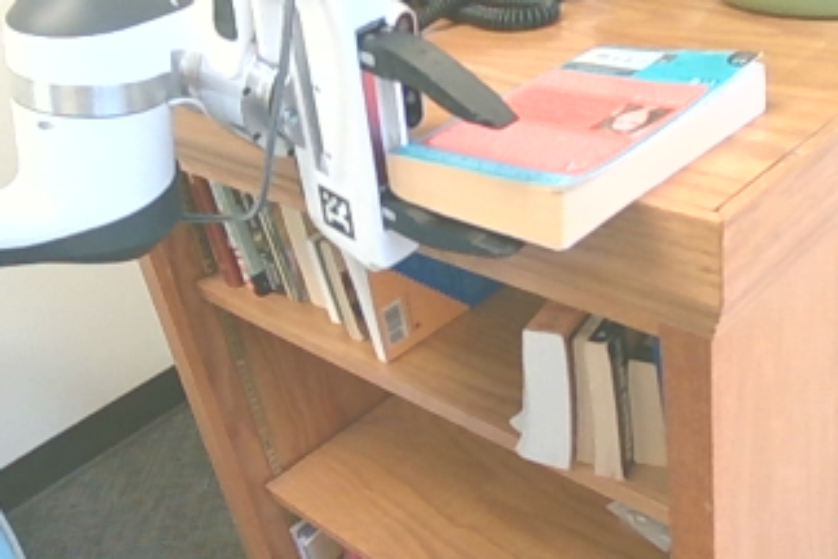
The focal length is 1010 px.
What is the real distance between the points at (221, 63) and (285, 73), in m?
0.042
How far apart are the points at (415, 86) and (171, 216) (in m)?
0.224
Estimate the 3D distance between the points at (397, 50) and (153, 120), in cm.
18.2
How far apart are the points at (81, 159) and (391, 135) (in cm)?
18.7
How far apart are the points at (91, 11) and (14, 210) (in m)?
0.132
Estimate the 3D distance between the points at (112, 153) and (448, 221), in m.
0.210
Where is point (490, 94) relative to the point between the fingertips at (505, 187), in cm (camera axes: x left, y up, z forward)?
0.9, 4.3, -2.5
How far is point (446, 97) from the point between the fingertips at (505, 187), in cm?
5.7
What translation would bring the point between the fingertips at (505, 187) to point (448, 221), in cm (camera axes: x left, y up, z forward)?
3.0, -1.3, 5.0
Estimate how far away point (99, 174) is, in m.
0.616
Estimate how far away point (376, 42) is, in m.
0.531
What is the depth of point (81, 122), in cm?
59.7
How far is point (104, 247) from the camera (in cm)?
63.9
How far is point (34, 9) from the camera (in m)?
0.578
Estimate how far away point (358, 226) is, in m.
0.631
